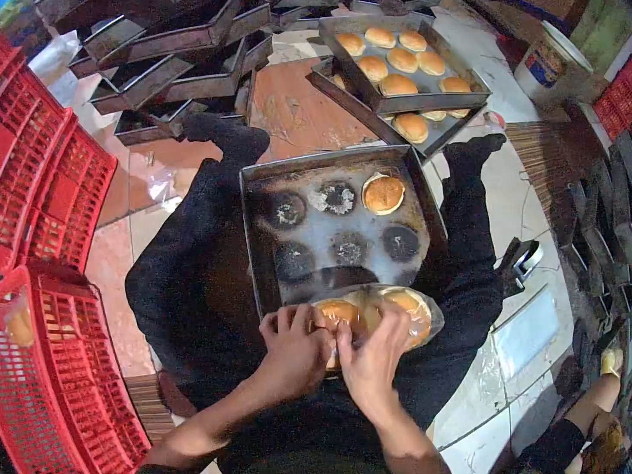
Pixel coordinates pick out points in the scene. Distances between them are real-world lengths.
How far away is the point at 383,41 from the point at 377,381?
0.93 meters

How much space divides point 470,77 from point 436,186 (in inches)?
17.29

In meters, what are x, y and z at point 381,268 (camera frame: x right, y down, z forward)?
(0.138, 0.066, 0.554)

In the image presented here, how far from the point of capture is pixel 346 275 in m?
0.55

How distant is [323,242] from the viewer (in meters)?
0.56

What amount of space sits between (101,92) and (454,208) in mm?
970

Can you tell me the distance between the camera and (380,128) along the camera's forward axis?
633 millimetres

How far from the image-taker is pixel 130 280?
0.37 m

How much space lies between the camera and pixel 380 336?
0.942ft

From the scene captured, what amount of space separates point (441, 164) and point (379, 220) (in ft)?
0.87

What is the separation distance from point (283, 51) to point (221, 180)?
60.7 cm

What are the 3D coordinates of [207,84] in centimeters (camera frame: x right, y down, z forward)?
(-24.1, -35.2, 50.8)

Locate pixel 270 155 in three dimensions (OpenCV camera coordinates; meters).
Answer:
(-0.106, -0.194, 0.618)

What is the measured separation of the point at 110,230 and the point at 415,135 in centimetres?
84.5

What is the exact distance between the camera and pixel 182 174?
23.16 inches

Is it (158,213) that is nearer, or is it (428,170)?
(158,213)

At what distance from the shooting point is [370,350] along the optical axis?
0.935 feet

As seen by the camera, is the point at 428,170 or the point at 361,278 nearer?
the point at 361,278

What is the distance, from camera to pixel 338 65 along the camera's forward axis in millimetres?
678

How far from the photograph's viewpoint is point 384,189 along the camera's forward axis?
563 millimetres
